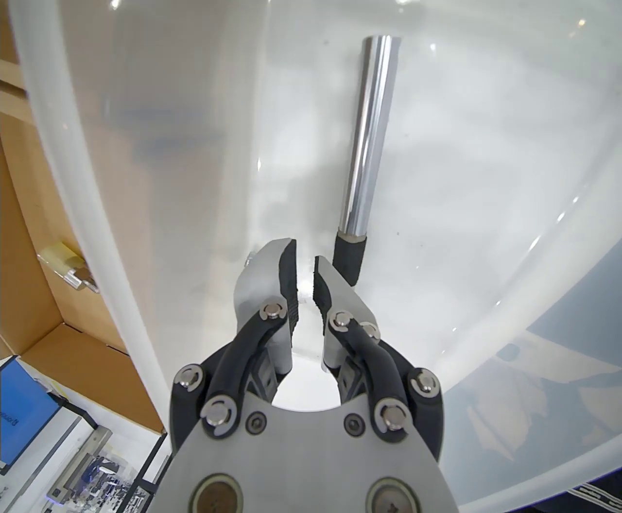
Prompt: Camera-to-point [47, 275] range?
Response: about 248 mm

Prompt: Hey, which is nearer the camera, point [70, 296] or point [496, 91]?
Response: point [496, 91]

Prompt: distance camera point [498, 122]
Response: about 102 mm

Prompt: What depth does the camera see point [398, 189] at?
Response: about 129 mm

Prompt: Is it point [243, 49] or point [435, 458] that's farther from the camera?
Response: point [243, 49]

